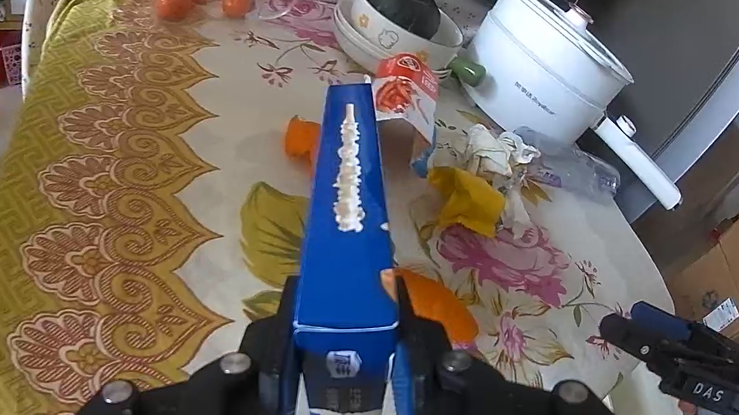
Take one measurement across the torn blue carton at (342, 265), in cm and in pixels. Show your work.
Physical size ≈ 2.4 cm
Endpoints: (300, 265), (392, 265)
Apparent size = 392 − 300 = 92 px
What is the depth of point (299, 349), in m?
0.09
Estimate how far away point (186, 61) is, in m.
0.35
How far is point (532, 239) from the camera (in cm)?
37.6
